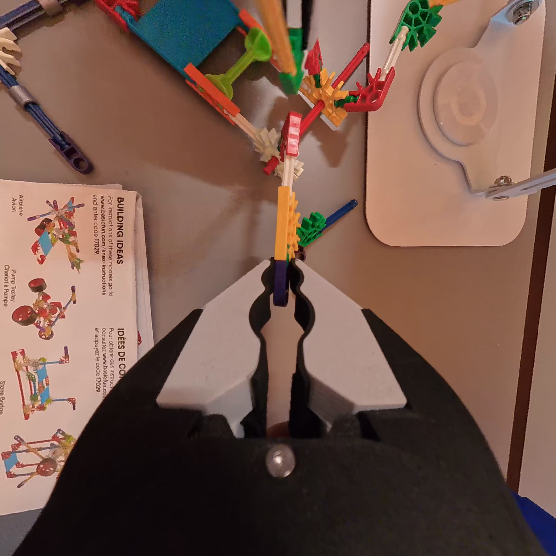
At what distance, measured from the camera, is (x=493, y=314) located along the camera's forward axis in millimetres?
244

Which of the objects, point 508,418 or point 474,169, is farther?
point 508,418

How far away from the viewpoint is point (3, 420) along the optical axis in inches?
5.73

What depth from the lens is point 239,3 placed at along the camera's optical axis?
0.176 meters

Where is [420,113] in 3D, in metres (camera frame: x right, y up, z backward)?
(0.114, 0.130, -0.202)

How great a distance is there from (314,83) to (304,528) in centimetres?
21.3

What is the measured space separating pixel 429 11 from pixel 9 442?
1.153 ft

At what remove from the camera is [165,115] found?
17.3 cm

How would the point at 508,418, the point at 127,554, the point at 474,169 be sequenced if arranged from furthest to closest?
the point at 508,418, the point at 474,169, the point at 127,554

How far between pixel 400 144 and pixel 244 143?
125 mm

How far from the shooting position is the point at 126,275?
0.157 meters

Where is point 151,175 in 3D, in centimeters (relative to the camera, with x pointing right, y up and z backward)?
(-8.4, 6.8, -17.4)

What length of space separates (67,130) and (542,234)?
0.407 meters

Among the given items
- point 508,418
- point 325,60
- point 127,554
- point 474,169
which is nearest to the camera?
point 127,554

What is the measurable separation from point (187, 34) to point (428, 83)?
0.178m

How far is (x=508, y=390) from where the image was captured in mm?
256

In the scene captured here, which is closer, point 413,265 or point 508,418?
point 413,265

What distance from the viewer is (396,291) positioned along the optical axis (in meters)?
0.220

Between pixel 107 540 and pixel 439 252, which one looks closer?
pixel 107 540

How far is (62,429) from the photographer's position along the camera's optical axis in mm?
152

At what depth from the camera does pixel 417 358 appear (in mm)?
74

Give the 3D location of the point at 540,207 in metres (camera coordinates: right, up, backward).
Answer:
(0.260, 0.068, -0.245)

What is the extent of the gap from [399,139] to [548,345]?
27.3 cm
